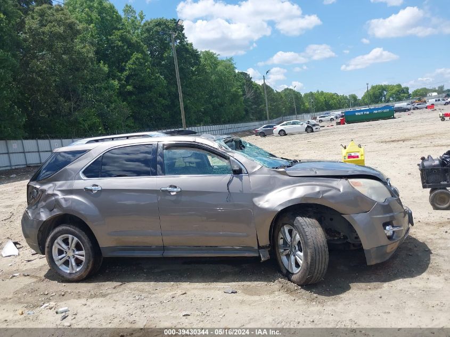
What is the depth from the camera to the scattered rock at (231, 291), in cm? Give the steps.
Opposite edges: (223, 291), (236, 291)
True size across the line of sight ≈ 15.0 cm
Size in pixels = 236 - 223 = 13 px
Focal length ≈ 360 px
Depth = focal length × true size / size in pixels = 360 × 15.0 / 13 = 415.4 cm
